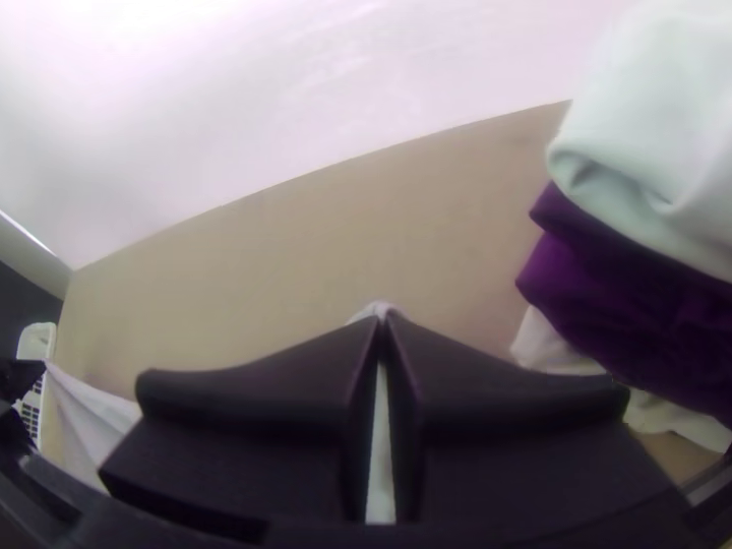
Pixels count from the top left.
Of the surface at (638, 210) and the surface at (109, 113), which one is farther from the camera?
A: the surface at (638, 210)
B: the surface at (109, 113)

B

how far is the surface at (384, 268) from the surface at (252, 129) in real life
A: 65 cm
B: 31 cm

B

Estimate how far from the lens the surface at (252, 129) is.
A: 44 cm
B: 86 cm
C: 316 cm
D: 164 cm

A

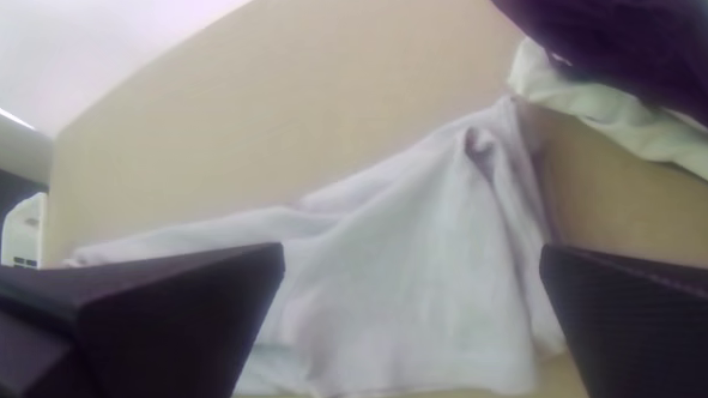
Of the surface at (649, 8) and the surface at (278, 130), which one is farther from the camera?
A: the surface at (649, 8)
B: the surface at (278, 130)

B

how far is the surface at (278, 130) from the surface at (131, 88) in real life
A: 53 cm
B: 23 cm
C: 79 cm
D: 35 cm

D

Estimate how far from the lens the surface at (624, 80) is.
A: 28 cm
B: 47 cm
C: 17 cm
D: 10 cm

C

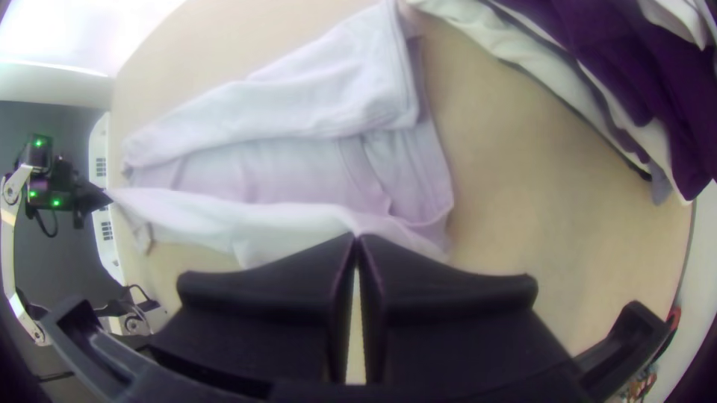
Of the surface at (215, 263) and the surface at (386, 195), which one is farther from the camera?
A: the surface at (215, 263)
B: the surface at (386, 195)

A

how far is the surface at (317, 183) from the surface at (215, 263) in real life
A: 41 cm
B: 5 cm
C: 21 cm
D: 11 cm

C

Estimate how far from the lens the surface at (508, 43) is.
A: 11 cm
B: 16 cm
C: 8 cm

B

